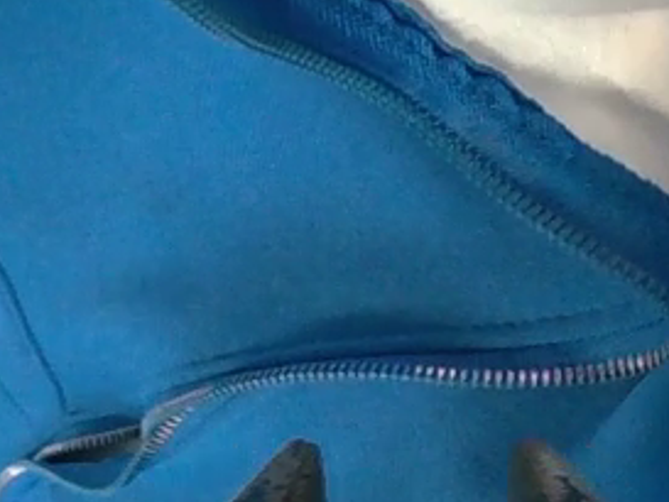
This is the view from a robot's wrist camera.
How far is the spot at pixel 427,258 located from the spot at pixel 202,219? Report lengths in cm.
Answer: 8.0 centimeters
Out of the spot at pixel 224,412 and the spot at pixel 113,113, which is closer in?
Answer: the spot at pixel 224,412
Camera-to-spot at pixel 601,94 range? Report lengths in cm.
Answer: 18.7 centimeters
Depth-wise, which is further back, the spot at pixel 403,241 or the spot at pixel 131,184?
Answer: the spot at pixel 131,184
Q: distance between the spot at pixel 131,184 and the spot at pixel 601,94? Report lengths in cm.
Answer: 16.5 centimeters
Which one is deeper in the image, the spot at pixel 202,219 or the spot at pixel 427,258?
Answer: the spot at pixel 202,219
